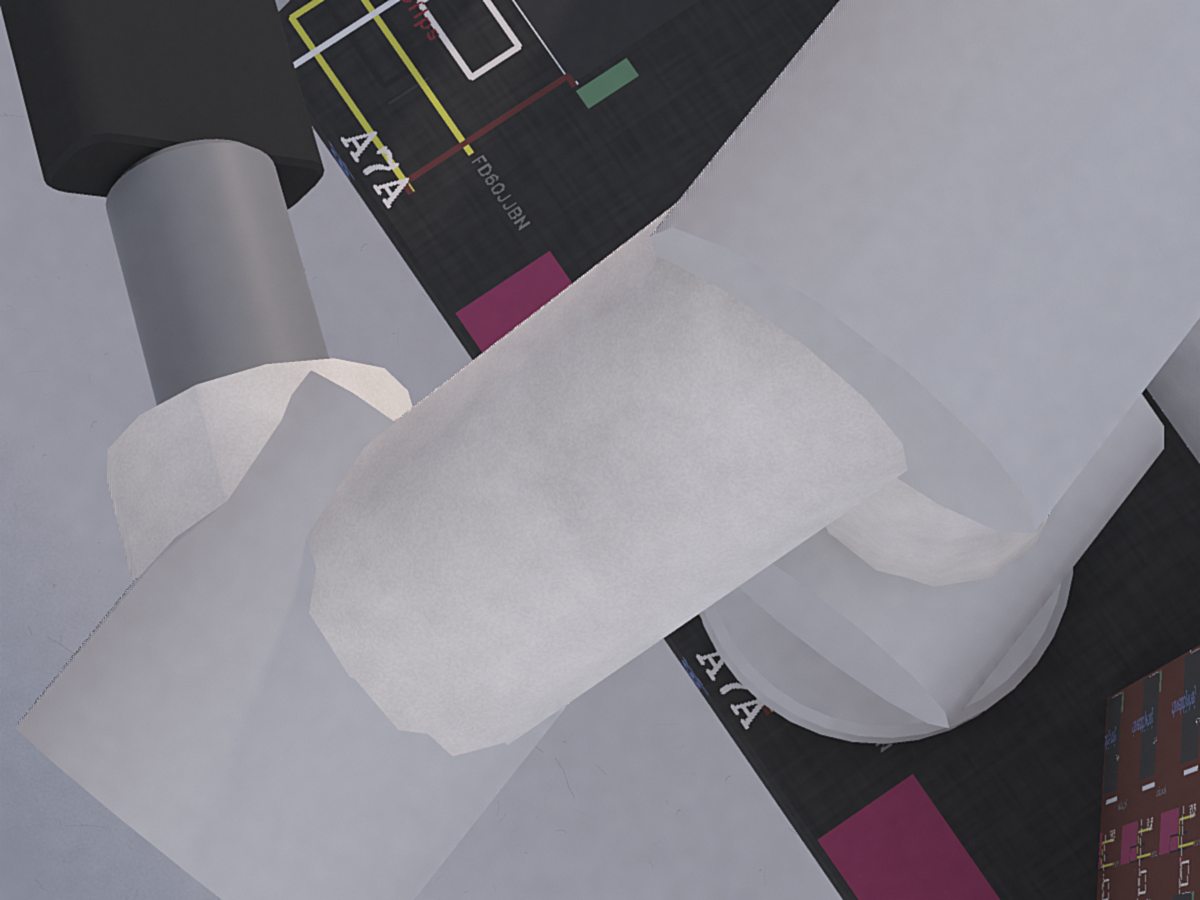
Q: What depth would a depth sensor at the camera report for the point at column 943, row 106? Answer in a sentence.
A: The point at column 943, row 106 is at a depth of 67.6 centimeters.
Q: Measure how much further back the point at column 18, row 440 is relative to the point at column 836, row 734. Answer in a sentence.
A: The extra depth of the point at column 18, row 440 over the point at column 836, row 734 is 78.4 centimeters.
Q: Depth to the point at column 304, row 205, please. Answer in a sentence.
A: The picture puts the point at column 304, row 205 at a depth of 200.4 centimeters.
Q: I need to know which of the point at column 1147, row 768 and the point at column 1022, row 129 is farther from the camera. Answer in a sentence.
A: In this photo, of the point at column 1147, row 768 and the point at column 1022, row 129, the more distant one is the point at column 1147, row 768.
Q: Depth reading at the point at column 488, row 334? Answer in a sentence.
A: The distance between the lens and the point at column 488, row 334 is 123.5 centimeters.
